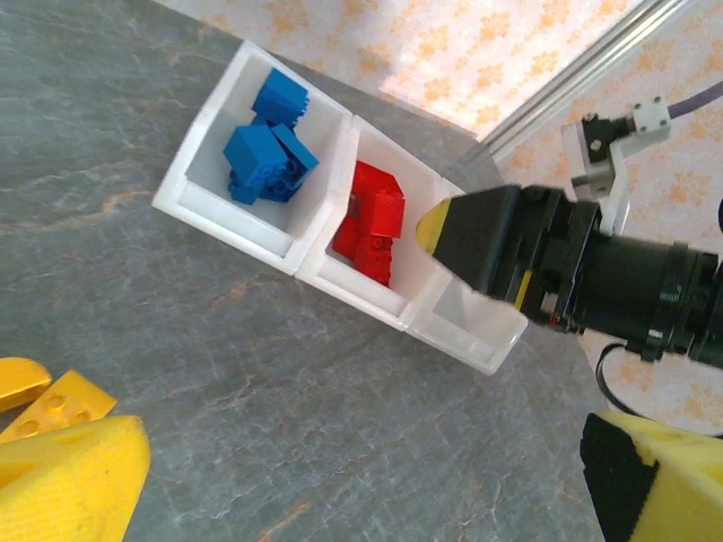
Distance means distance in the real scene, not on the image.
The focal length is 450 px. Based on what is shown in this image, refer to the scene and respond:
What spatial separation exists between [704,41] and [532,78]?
9.28 inches

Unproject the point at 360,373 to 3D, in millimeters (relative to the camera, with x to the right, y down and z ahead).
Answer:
(4, 90, 396)

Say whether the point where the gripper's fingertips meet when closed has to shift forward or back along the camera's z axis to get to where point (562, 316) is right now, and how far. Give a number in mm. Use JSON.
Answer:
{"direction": "forward", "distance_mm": 131}

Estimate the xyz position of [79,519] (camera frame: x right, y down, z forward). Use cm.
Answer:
(-4.8, 4.3, 7.6)

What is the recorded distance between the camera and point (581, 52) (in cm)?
74.6

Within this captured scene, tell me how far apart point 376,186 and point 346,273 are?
0.356ft

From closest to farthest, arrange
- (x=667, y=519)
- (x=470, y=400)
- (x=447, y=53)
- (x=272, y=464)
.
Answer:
(x=667, y=519) < (x=272, y=464) < (x=470, y=400) < (x=447, y=53)

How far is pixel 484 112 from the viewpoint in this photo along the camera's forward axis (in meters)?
0.82

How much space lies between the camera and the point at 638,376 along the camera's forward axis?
664mm

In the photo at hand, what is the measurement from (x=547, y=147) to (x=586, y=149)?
62.4 centimetres

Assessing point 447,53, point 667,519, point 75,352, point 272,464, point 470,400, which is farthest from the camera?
point 447,53

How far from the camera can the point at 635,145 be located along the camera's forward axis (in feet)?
0.79

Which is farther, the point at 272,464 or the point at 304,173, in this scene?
the point at 304,173

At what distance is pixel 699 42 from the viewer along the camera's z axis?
2.102 ft

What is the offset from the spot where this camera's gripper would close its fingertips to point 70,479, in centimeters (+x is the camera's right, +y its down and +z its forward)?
(-4.9, 0.0, -1.9)

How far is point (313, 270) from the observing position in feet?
1.21

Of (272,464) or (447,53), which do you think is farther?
(447,53)

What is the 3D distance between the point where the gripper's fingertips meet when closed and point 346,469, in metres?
0.28

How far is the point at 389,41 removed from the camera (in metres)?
0.63

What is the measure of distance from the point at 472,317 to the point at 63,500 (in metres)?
0.48

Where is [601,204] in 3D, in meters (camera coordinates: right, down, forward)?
(0.143, -0.039, 0.256)

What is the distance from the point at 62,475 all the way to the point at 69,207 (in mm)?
294

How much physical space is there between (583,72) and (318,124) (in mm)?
556

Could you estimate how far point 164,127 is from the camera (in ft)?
1.30

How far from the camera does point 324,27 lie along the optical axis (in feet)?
1.92

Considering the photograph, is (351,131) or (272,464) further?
(351,131)

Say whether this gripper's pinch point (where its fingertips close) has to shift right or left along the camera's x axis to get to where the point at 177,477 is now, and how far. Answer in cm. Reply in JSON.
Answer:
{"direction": "left", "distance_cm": 11.1}
